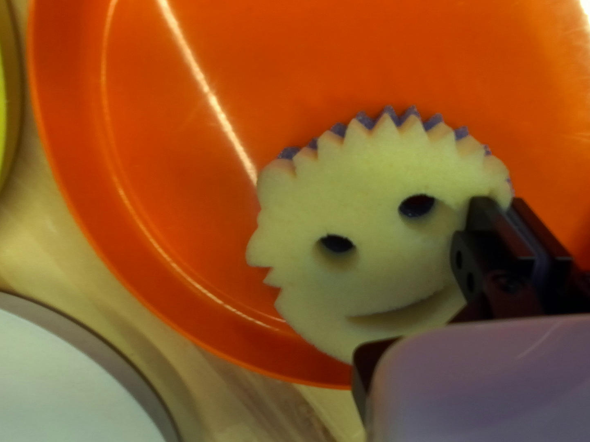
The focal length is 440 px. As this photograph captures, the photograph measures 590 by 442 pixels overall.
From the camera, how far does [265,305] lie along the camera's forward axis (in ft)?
0.740

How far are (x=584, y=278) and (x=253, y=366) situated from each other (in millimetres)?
149

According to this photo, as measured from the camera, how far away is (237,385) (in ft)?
0.842

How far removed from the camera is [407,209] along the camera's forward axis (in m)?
0.161

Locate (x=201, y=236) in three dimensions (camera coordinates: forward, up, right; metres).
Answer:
(0.218, -0.008, -0.045)

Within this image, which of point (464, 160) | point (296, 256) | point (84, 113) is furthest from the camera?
point (84, 113)

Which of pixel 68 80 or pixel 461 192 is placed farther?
pixel 68 80

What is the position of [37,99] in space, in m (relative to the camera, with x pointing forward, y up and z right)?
(0.181, 0.048, -0.102)

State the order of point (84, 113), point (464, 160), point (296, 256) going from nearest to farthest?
point (464, 160)
point (296, 256)
point (84, 113)

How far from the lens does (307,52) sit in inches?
7.02

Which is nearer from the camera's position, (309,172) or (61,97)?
(309,172)

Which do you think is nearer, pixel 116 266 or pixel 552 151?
pixel 552 151

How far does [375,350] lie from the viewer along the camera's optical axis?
0.327 feet

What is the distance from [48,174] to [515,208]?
211 mm

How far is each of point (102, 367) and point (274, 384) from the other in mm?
93

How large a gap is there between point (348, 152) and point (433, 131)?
29 millimetres

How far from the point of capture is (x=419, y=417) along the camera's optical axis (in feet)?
0.210

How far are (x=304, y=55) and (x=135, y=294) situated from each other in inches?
5.20

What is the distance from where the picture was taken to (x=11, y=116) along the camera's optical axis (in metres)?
0.195

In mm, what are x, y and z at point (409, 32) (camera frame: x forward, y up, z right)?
(169, 73, 45)

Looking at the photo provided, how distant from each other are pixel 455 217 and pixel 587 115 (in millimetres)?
73

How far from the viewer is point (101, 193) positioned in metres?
0.207

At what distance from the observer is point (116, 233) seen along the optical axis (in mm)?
211
